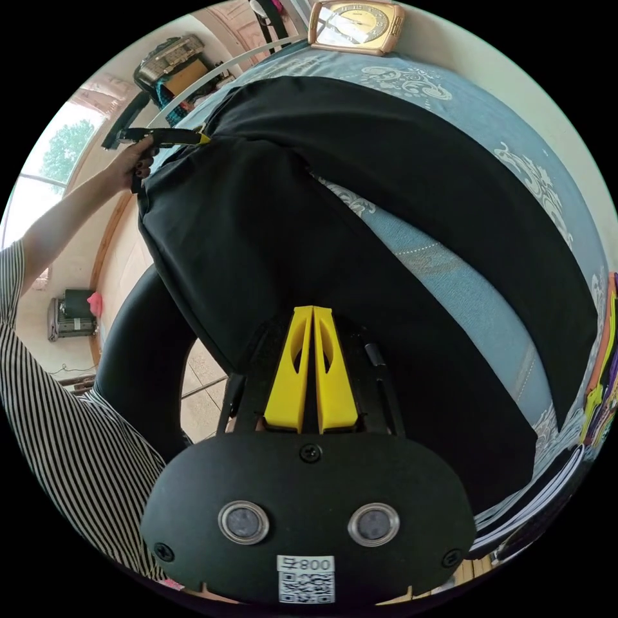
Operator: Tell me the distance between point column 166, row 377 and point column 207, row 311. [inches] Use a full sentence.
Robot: Going straight from point column 166, row 377 to point column 207, row 311 covers 6.7 inches.
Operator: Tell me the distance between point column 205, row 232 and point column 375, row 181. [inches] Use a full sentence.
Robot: Going straight from point column 205, row 232 to point column 375, row 181 covers 8.7 inches.
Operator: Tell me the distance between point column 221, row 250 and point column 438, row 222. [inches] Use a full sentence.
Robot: Going straight from point column 221, row 250 to point column 438, row 222 covers 9.8 inches.
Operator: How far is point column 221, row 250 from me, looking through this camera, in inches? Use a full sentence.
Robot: Point column 221, row 250 lies at roughly 7.8 inches from the camera.
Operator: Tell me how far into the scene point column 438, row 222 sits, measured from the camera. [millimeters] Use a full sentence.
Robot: The distance between the lens and point column 438, row 222 is 144 millimeters.
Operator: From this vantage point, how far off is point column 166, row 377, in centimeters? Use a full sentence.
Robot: Point column 166, row 377 sits 24.7 centimeters from the camera.
